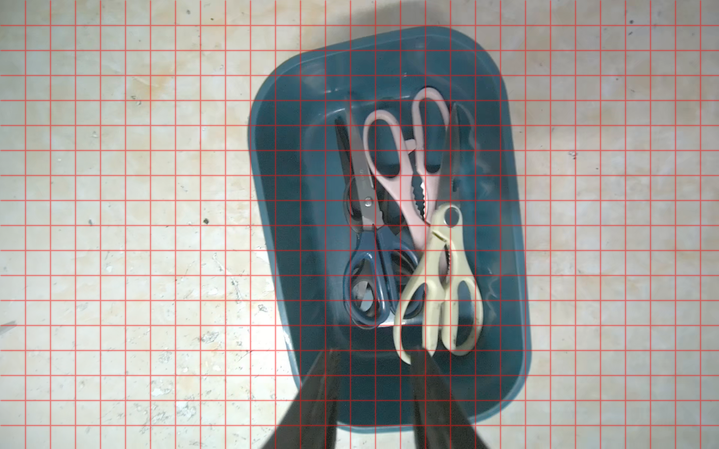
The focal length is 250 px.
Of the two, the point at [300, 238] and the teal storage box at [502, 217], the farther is the point at [300, 238].
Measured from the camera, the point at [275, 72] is 16 centimeters away.
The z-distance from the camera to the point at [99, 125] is 24 centimeters.
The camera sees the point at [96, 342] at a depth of 27 centimeters.
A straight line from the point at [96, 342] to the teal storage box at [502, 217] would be 41 centimeters long.
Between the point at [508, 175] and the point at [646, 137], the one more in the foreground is the point at [508, 175].
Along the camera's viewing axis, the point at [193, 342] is 26 centimeters out.
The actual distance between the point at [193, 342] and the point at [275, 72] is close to 26 centimeters.
